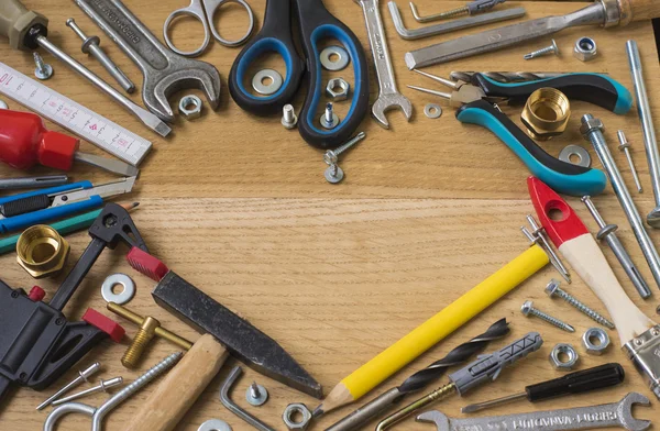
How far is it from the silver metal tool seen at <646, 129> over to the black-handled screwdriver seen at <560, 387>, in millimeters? 169 millimeters
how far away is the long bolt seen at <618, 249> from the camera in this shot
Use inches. 23.3 inches
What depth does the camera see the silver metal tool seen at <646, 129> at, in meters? 0.631 meters
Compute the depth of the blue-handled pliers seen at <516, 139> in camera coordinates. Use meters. 0.614 meters
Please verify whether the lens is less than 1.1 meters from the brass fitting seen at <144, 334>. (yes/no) yes
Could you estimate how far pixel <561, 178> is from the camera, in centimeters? 60.4 centimeters
